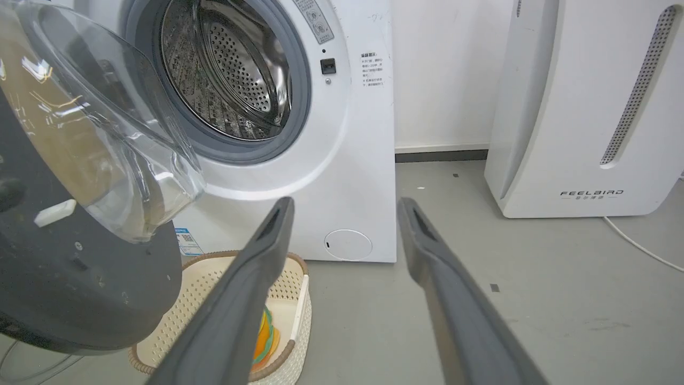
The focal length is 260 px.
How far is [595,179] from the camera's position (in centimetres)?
59.1

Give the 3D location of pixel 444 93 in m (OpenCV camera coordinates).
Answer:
(0.337, -0.310, 0.854)

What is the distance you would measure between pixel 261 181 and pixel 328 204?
150 millimetres

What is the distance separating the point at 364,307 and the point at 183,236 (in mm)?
497

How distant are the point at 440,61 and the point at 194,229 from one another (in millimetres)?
845

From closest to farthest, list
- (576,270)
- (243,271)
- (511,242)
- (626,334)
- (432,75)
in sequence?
1. (243,271)
2. (626,334)
3. (576,270)
4. (511,242)
5. (432,75)

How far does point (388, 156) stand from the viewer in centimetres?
46.0

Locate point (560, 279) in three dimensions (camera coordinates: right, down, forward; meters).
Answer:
(0.484, 0.201, 0.565)

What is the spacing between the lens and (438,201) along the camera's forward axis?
0.834m

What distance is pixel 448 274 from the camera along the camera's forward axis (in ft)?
0.247

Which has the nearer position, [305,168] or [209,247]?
[305,168]

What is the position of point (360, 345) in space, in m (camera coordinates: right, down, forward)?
(0.040, 0.312, 0.520)

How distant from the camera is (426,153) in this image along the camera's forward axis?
99.3 centimetres

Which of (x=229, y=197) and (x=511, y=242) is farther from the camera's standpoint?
(x=511, y=242)

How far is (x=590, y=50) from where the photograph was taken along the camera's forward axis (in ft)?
1.440

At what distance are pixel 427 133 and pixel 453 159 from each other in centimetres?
15.2

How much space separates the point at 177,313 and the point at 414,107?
870 mm

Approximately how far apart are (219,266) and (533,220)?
0.810m

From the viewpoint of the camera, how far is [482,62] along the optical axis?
2.560 ft

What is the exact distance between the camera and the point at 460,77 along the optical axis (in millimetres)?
818

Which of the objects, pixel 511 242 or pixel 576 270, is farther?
pixel 511 242

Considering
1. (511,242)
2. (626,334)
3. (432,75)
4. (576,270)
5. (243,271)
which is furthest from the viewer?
(432,75)

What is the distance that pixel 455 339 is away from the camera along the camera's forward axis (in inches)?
2.40
